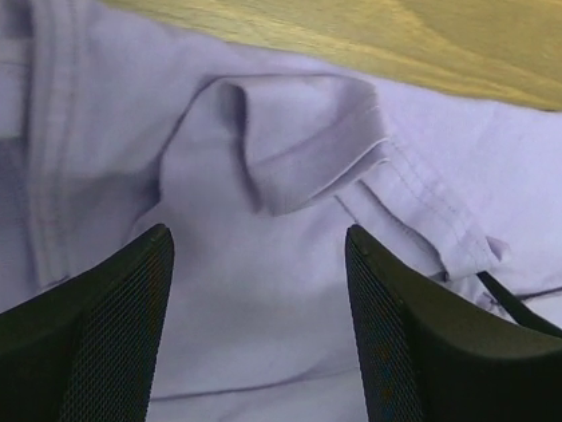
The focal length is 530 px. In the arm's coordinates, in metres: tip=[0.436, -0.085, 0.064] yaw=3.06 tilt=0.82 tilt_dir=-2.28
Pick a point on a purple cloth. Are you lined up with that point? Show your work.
Purple cloth: pixel (103, 122)
Spot straight below the gripper: (204, 203)
Gap right in the image ≈ -0.032 m
Gap up in the image ≈ 0.031 m
Image right, in the arm's axes = (cos(yaw), sin(yaw)) = (cos(3.06), sin(3.06)) = (-0.997, 0.082)
Image up, in the arm's axes = (-sin(yaw), cos(yaw)) = (-0.082, -0.997)
Move = gap right * image right + gap up * image up = -0.032 * (-0.997, 0.082) + 0.031 * (-0.082, -0.997) = (0.029, -0.034) m
Target = tip + move = (0.436, -0.085) + (0.029, -0.034) = (0.465, -0.119) m
Distance to move = sqrt(0.029^2 + (-0.034)^2) = 0.045 m
Lined up (within 0.02 m)? 0.045 >= 0.02, so no
